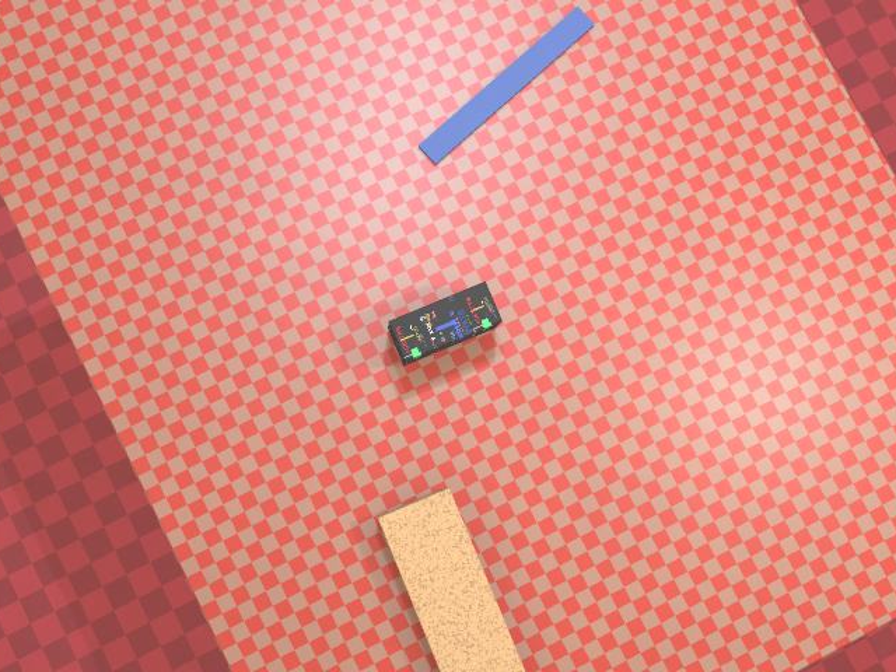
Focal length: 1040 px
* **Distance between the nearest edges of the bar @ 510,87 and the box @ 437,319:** 129 millimetres
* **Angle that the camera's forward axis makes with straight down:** 7°
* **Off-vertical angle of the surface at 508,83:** 90°
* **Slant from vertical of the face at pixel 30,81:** 90°
